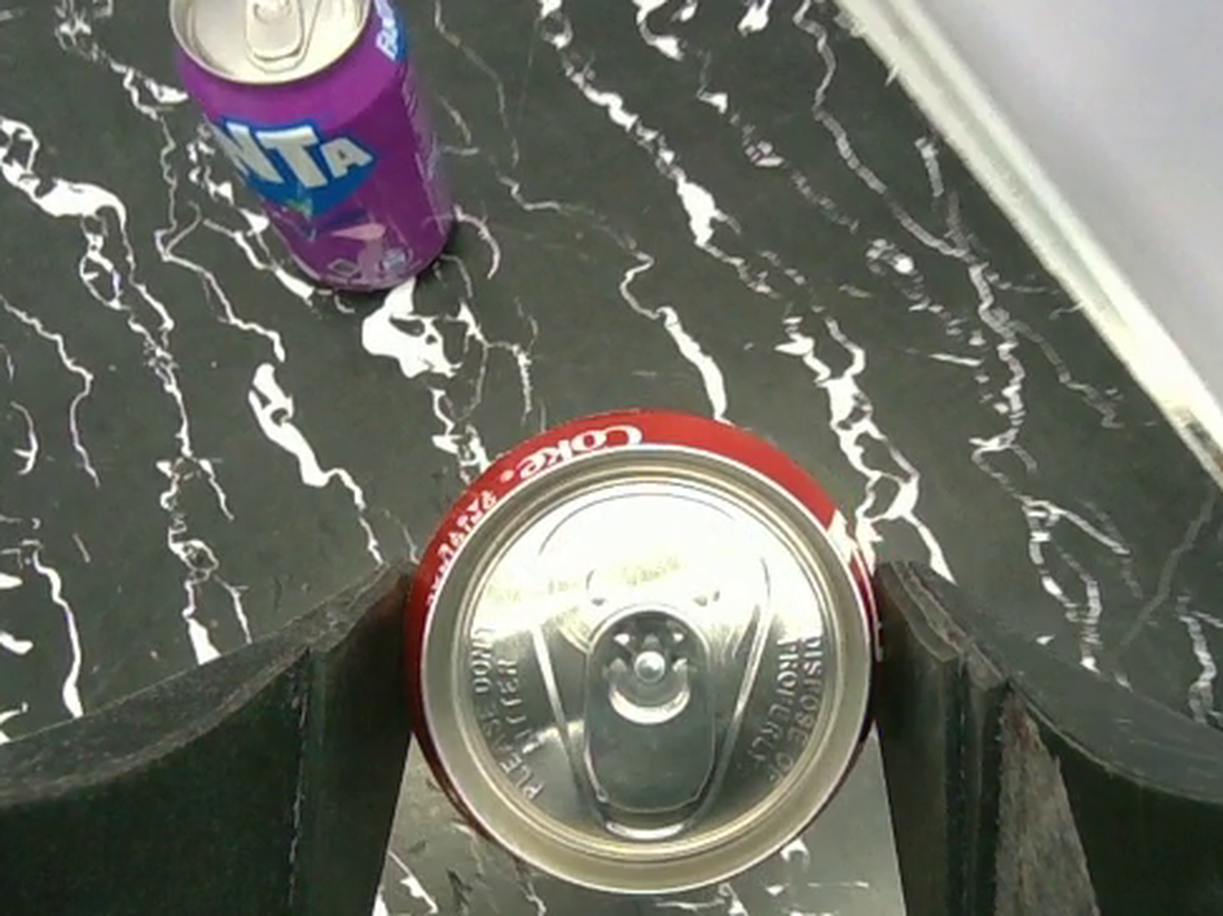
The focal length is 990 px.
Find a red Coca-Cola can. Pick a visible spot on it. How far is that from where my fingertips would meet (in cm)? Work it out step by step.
Where the fingertips would meet: pixel (655, 581), depth ≈ 14.9 cm
Red Coca-Cola can: pixel (647, 630), depth ≈ 11.9 cm
Forward = object depth - fingertip depth = 11.9 - 14.9 = -3.0 cm
Right of the fingertips ≈ 0.1 cm
Down from the fingertips ≈ 0.2 cm
Straight-line distance = √(forward² + right² + down²) = √((-3.0)² + 0.1² + 0.2²) = 3.0 cm
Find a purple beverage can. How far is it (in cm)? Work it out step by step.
Location: (290, 44)
Edges: (229, 155), (408, 56)
Size in pixels = √((408 - 229)² + (155 - 56)²) = 205 px
Physical size ≈ 6.0 cm
Distance from the camera = focal length · physical size / size in pixels = 990 · 6.0 / 205 = 29.0 cm
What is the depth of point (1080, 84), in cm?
41.8
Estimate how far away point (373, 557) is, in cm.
34.3
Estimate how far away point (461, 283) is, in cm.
37.7
